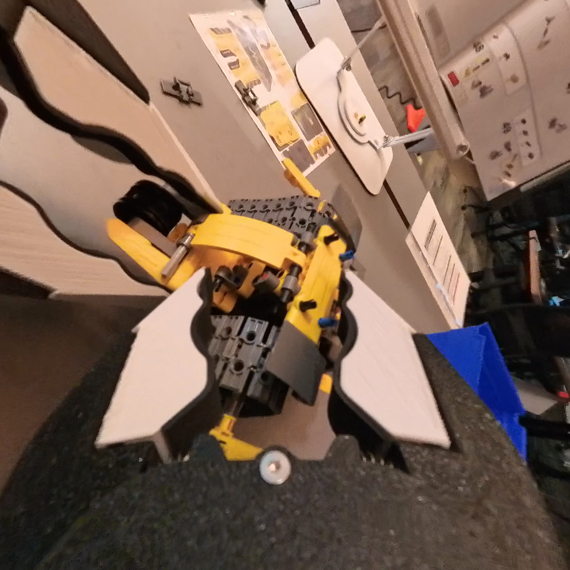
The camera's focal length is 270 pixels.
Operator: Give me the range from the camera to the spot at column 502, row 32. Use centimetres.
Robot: 28.8 cm
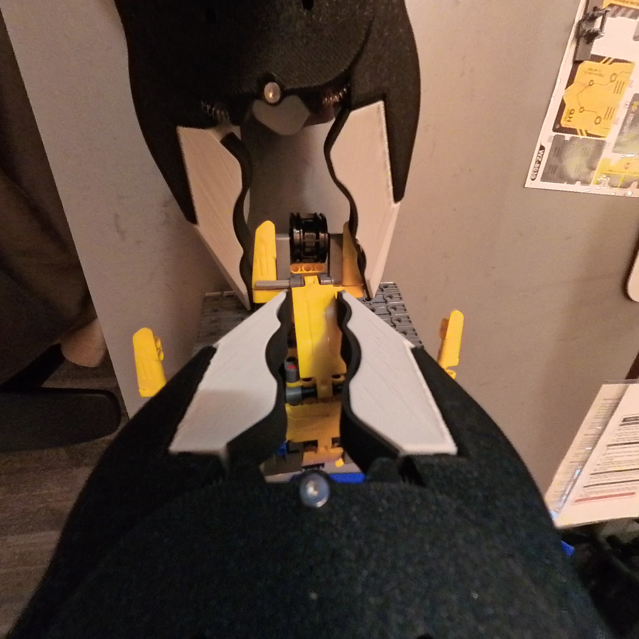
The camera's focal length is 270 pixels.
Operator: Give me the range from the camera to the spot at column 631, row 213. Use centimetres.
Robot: 25.8 cm
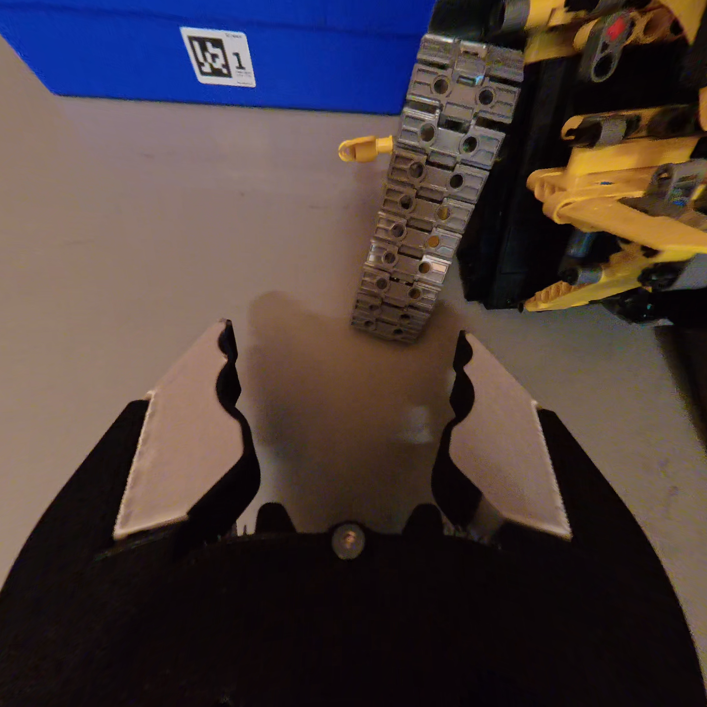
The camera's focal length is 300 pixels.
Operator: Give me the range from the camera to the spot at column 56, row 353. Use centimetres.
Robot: 15.7 cm
